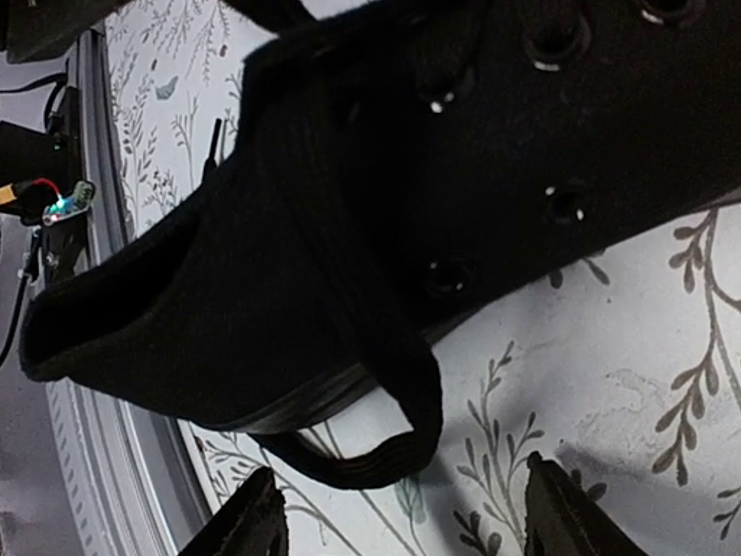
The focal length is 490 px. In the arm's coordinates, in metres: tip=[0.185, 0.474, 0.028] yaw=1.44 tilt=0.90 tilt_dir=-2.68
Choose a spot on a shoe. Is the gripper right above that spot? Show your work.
Shoe: pixel (626, 62)
Where the gripper would land: (449, 473)
Gap right in the picture: about 0.057 m
Gap up in the picture: about 0.061 m
Picture right, in the arm's axes = (cos(yaw), sin(yaw)) = (cos(1.44), sin(1.44)) = (0.130, 0.991)
Picture up, in the arm's axes = (-sin(yaw), cos(yaw)) = (-0.991, 0.130)
Move = gap right * picture right + gap up * picture up = 0.057 * (0.130, 0.991) + 0.061 * (-0.991, 0.130) = (-0.053, 0.064) m
Goal = tip + move = (0.185, 0.474) + (-0.053, 0.064) = (0.132, 0.538) m
Length of the move = sqrt((-0.053)^2 + 0.064^2) = 0.083 m
Lined up (within 0.02 m)? 0.083 >= 0.02, so no
